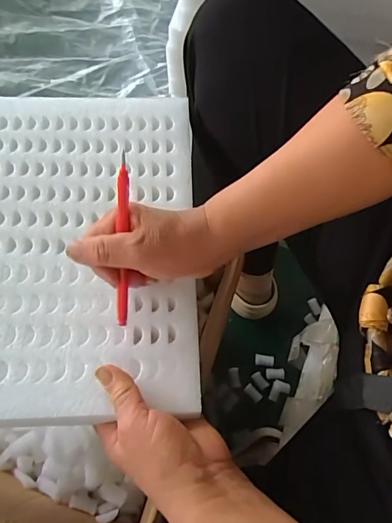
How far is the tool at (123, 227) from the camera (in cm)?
31.0
